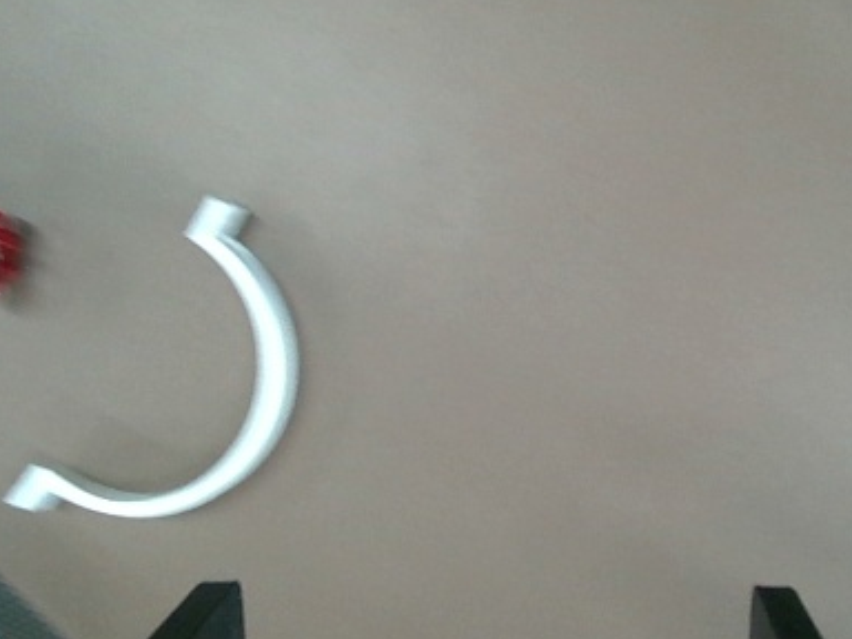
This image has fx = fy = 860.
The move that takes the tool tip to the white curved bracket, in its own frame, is 165 mm to the left, 77 mm up and 291 mm forward.
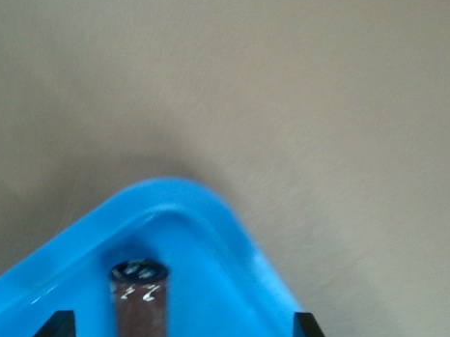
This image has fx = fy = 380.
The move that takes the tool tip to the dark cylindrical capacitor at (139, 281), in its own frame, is 19 mm to the left, 24 mm up and 2 mm back.
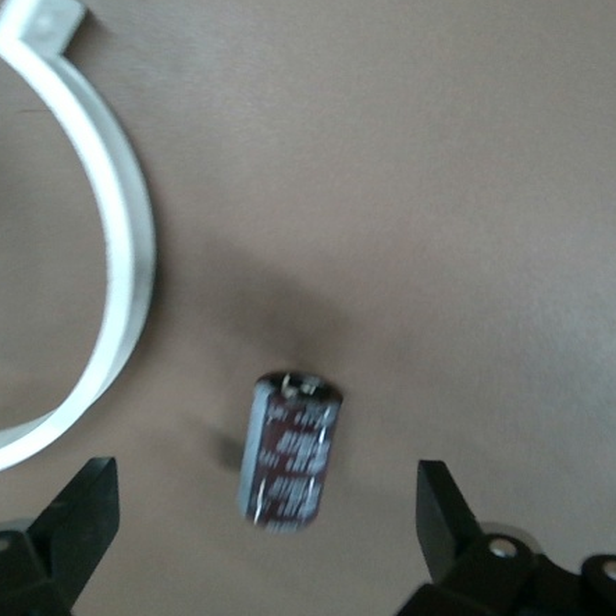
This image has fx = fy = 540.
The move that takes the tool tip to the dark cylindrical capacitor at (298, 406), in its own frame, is 10 mm to the right, 23 mm up and 13 mm forward.
